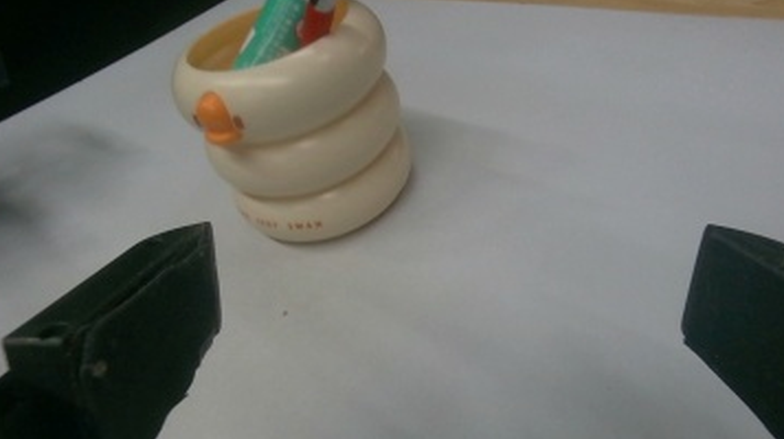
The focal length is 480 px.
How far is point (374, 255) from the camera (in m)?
0.241
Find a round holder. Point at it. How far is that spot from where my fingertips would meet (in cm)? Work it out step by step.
Where the fingertips would meet: pixel (439, 242), depth ≈ 11.2 cm
Round holder: pixel (297, 117), depth ≈ 19.8 cm
Ahead = object depth - fingertip depth = 19.8 - 11.2 = 8.6 cm
Right of the fingertips ≈ -5.2 cm
Down from the fingertips ≈ -4.7 cm
Total distance = sqrt(ahead^2 + right^2 + down^2) = sqrt(8.6^2 + (-5.2)^2 + (-4.7)^2) = 11.1 cm
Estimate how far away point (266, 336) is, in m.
0.218
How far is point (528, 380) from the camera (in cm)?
17.9
